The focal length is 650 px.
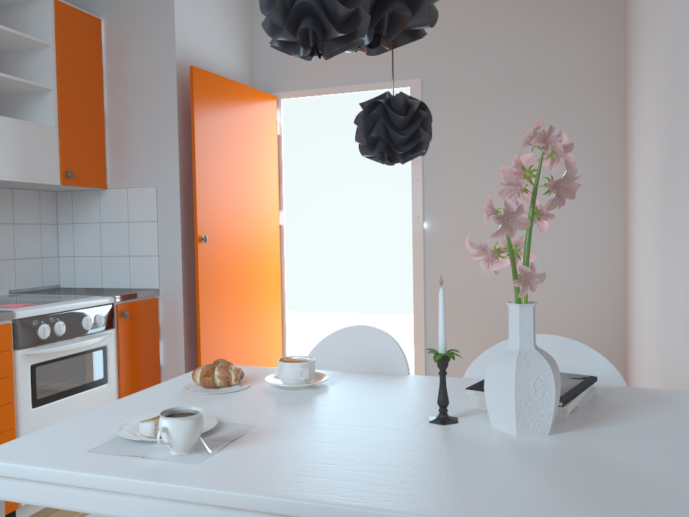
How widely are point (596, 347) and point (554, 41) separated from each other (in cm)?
174

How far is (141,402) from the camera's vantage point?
1476mm

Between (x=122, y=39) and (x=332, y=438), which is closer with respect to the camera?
(x=332, y=438)

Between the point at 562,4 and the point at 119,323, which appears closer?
the point at 119,323

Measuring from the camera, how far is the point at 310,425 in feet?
4.20

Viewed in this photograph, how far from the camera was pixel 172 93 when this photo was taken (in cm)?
342

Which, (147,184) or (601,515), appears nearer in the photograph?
(601,515)

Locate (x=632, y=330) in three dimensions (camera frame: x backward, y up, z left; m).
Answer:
(-3.24, -0.36, -1.42)

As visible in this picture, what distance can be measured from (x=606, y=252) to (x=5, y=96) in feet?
10.8

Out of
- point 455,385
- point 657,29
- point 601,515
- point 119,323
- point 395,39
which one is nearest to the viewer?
point 601,515

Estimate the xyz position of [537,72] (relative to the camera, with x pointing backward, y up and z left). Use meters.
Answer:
(-3.70, 1.06, -1.09)

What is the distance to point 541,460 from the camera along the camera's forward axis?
1.07m

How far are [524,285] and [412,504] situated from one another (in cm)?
47

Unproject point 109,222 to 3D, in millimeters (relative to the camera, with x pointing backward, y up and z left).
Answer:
(-3578, 201, 1299)

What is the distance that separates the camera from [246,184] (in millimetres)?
3834

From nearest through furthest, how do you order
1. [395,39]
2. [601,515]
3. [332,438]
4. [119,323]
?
[601,515] → [332,438] → [395,39] → [119,323]

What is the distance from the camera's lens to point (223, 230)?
11.9 ft

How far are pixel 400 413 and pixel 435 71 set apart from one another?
295 centimetres

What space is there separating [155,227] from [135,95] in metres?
0.72

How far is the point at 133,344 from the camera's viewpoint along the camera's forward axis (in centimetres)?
328

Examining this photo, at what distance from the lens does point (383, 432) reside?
1226 mm

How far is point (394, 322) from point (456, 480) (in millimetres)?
15149

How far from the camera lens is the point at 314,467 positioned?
105cm
